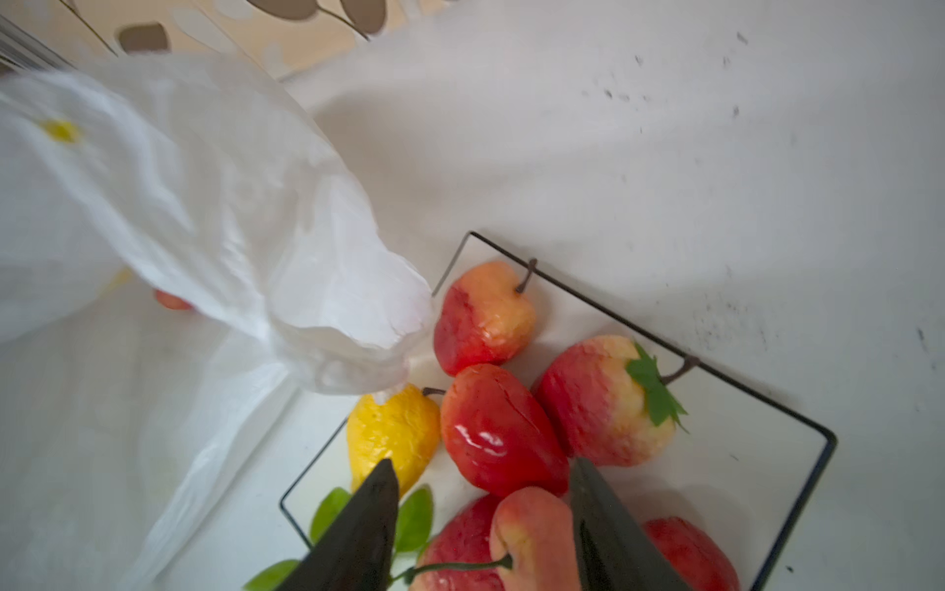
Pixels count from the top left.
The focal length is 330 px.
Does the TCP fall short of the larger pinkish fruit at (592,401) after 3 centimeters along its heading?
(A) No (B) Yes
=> (B)
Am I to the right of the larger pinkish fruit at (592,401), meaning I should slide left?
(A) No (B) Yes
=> (A)
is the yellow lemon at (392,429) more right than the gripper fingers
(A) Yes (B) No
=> (B)
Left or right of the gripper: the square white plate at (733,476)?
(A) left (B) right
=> (B)
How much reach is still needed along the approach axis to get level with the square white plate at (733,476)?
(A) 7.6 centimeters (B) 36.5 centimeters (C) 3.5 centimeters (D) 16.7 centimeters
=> (C)
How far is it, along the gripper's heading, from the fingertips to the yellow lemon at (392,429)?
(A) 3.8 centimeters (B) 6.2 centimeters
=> (B)
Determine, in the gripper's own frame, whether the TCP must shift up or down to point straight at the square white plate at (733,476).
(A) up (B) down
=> (B)
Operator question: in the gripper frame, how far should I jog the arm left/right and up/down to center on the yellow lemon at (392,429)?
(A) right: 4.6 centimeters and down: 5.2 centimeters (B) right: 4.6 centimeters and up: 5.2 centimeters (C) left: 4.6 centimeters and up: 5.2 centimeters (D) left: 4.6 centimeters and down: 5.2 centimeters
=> (D)
